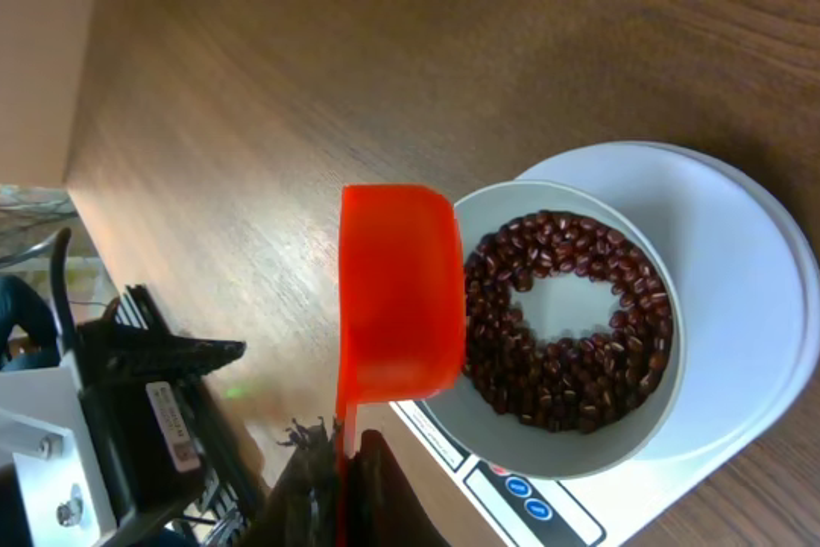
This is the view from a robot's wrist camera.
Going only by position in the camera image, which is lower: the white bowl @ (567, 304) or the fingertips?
the fingertips
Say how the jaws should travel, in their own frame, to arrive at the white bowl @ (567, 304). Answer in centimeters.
right by 9.8 centimeters; down by 3.6 centimeters; forward by 12.9 centimeters
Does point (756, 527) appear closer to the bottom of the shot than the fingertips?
yep
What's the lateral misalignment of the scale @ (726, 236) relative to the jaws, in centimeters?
right by 14.3 centimeters
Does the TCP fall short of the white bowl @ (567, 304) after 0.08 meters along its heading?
yep
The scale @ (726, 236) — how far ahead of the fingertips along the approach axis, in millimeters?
105 millimeters
